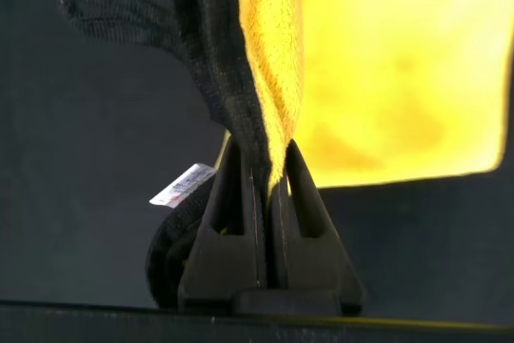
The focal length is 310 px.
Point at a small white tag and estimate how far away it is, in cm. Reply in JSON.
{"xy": [201, 171], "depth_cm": 24.2}
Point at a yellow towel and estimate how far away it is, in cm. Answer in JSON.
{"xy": [385, 70], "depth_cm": 20.6}
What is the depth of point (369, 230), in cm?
24.8
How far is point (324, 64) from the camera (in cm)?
20.8
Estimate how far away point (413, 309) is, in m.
0.27
